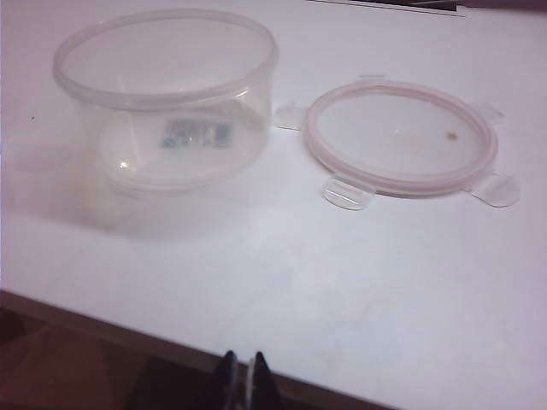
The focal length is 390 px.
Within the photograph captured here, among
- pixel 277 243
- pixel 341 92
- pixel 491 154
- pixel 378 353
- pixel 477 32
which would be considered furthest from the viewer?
pixel 477 32

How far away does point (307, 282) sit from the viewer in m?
0.216

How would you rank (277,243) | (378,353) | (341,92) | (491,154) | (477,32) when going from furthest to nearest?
(477,32) → (341,92) → (491,154) → (277,243) → (378,353)

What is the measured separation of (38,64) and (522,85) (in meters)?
0.493

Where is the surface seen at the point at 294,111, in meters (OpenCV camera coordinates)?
(0.014, -0.082, 0.345)

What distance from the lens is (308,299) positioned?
8.19 inches

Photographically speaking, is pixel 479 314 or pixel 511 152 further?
pixel 511 152

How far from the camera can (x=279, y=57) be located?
425 mm

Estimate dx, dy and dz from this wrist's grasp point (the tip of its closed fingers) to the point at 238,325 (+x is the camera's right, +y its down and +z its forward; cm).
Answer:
(-1.1, 2.5, 10.1)

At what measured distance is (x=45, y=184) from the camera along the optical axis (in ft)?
0.895

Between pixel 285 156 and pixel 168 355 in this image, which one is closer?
pixel 168 355

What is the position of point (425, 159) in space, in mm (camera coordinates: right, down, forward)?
(111, -33, 294)

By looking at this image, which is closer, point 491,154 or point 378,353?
point 378,353

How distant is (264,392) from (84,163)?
0.261 metres

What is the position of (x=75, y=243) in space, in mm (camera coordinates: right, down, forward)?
(-122, 24, 234)

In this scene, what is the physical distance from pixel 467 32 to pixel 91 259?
486 mm

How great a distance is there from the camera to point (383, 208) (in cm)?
25.7

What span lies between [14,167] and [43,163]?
2.0cm

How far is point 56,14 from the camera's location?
20.39 inches

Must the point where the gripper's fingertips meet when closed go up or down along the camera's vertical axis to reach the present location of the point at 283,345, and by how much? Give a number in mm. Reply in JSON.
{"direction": "down", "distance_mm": 32}

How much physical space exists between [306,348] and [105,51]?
0.251m

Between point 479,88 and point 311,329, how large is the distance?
30.7cm

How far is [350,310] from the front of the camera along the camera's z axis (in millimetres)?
203

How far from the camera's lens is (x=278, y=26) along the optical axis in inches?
19.31

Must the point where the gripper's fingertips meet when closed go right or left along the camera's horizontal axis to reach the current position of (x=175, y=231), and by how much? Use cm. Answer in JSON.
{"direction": "left", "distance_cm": 5.5}

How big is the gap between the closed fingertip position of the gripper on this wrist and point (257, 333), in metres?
0.101

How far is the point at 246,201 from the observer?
262 millimetres
